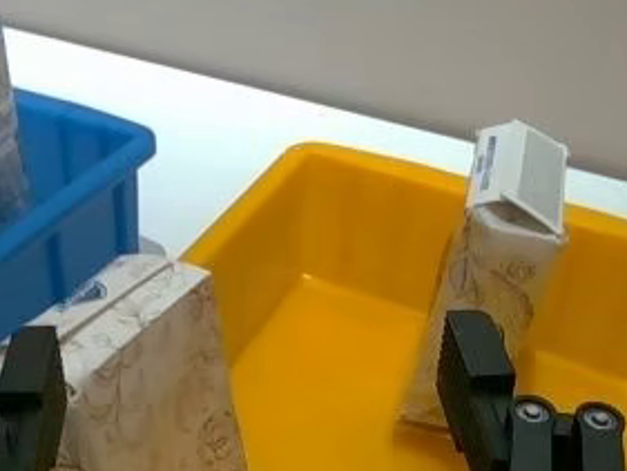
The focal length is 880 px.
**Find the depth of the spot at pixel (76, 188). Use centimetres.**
It's 34.2cm away.

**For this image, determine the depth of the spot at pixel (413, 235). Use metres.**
Estimated at 0.380m.

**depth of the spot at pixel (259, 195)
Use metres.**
The spot at pixel (259, 195) sits about 0.357m away.

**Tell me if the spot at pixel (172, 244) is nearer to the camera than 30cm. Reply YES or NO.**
NO.

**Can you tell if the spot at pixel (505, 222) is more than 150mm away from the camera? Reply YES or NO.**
YES.

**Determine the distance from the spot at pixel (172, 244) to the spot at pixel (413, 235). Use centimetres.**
Somewhere around 12.3cm.

